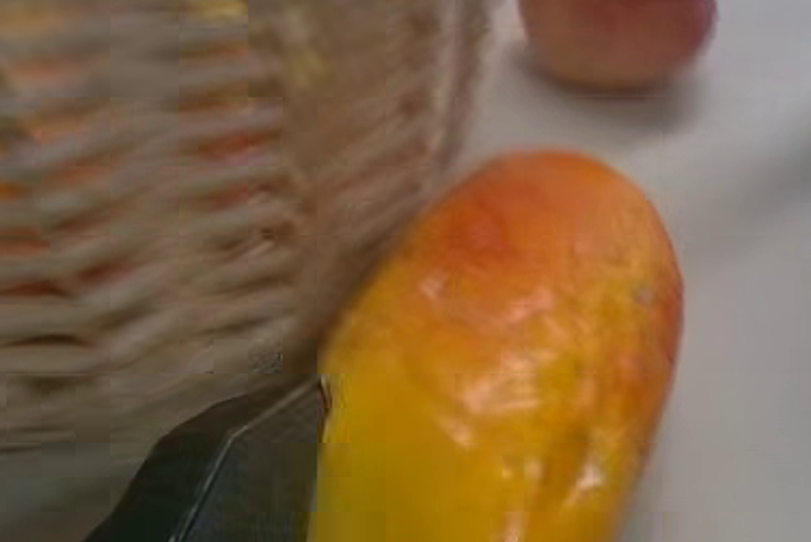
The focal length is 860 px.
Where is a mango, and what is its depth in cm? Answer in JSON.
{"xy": [497, 370], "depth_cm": 12.4}
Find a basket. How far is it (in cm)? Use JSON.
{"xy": [152, 85], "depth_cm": 10.7}
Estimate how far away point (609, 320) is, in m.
0.14
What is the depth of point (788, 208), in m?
0.23
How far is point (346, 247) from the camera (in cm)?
15.4
